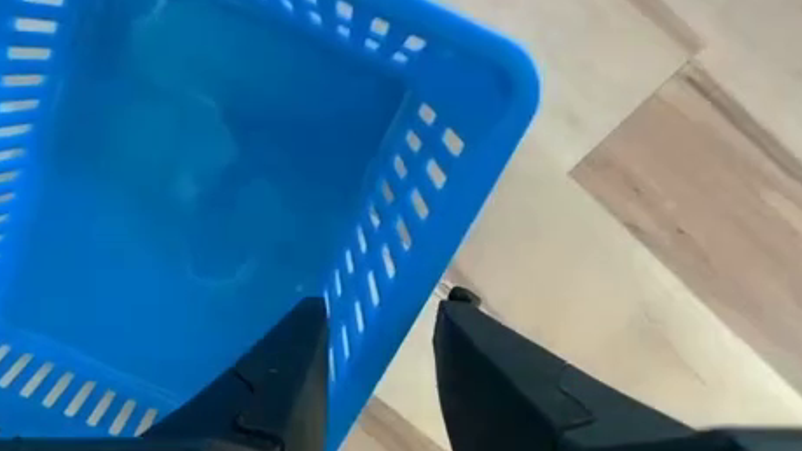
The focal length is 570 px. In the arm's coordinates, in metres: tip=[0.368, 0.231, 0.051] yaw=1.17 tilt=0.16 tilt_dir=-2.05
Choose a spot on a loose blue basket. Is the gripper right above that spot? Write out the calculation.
Loose blue basket: pixel (128, 203)
Spot straight below the gripper: (385, 317)
Gap right in the image ≈ -0.078 m
Gap up in the image ≈ 0.004 m
Image right, in the arm's axes = (cos(yaw), sin(yaw)) = (cos(1.17), sin(1.17)) = (0.390, 0.921)
Image up, in the arm's axes = (-sin(yaw), cos(yaw)) = (-0.921, 0.390)
Move = gap right · image right + gap up · image up = -0.078 · (0.390, 0.921) + 0.004 · (-0.921, 0.390) = (-0.034, -0.070) m
Goal = tip + move = (0.368, 0.231) + (-0.034, -0.070) = (0.334, 0.161) m
Distance to move = √((-0.034)² + (-0.070)²) = 0.078 m
Lined up (within 0.02 m)? 0.078 ≥ 0.02, so no
